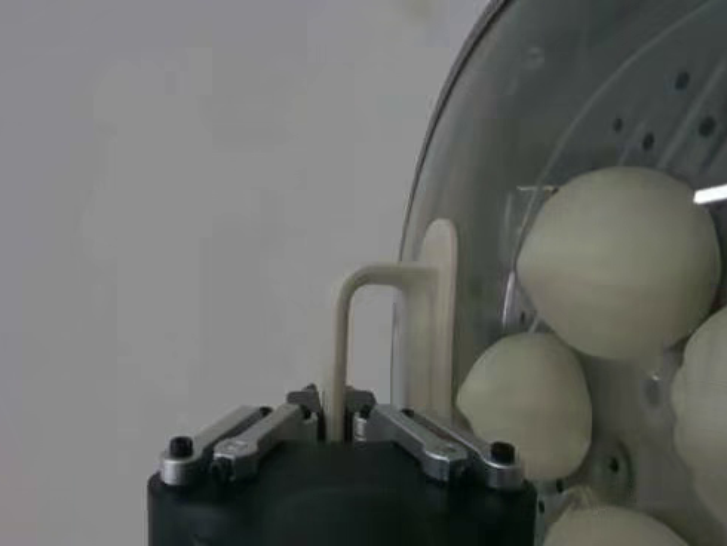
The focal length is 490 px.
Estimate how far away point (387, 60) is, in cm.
55.0
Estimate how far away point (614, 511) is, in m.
0.194
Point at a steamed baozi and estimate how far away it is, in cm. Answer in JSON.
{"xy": [619, 258], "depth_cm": 16.5}
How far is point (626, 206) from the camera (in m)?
0.170
